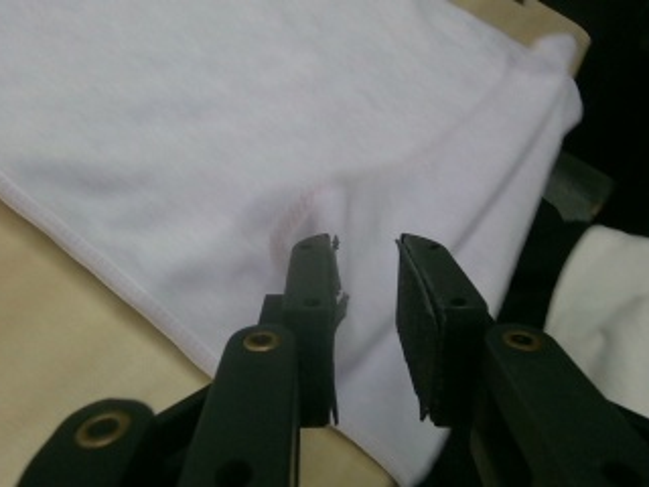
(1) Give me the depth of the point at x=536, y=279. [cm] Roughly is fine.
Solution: The point at x=536, y=279 sits about 28 cm away.
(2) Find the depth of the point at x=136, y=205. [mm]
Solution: Close to 179 mm.
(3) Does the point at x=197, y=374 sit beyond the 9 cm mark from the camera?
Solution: Yes
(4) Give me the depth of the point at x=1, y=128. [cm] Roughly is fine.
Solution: It's roughly 18 cm from the lens.
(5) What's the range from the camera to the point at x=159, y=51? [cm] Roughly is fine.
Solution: The camera is 24 cm from the point at x=159, y=51.
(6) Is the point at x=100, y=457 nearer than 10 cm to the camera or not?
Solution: Yes
